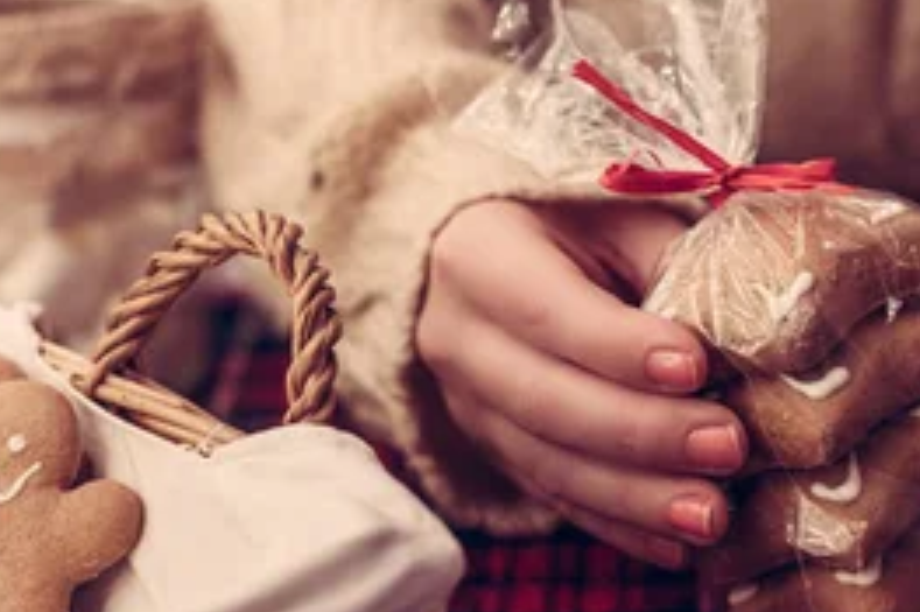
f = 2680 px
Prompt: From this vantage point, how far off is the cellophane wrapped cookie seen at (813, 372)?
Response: approx. 665 millimetres

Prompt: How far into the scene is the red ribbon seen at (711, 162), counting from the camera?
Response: approx. 705 millimetres

